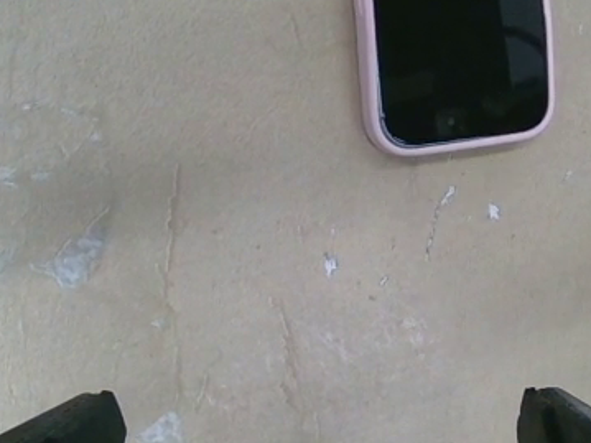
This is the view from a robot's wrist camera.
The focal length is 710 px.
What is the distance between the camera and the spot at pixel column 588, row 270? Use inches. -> Around 11.6 in
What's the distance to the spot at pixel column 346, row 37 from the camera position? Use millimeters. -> Around 254 mm
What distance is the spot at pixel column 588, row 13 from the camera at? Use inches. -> Around 11.1 in
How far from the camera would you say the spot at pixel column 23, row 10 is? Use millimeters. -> Around 225 mm
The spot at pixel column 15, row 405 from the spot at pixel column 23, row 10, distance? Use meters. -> Around 0.124 m
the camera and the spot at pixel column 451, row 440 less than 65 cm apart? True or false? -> True
